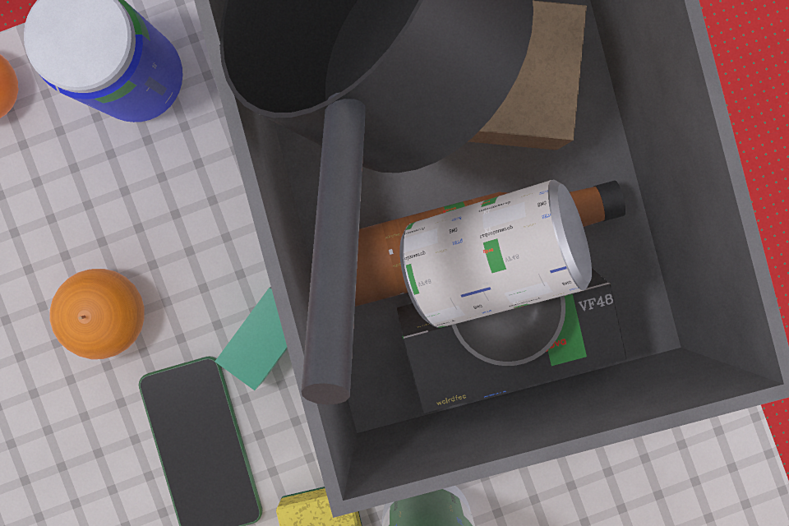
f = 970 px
> What's the distance from my viewpoint to the phone seen at 200,445? (in centimeters)
81.3 centimeters or so.
> If I drew a straight line from the phone seen at 200,445 to the block seen at 256,344, how long would it be? (in centimeters)
~10.7 centimeters
> Give me the range from the camera to the can seen at 496,255. (in centimeters)
Maybe 60.6 centimeters.
> What's the range from the camera to the spot at 653,33? (in centimeters)
The spot at 653,33 sits about 67.0 centimeters away.
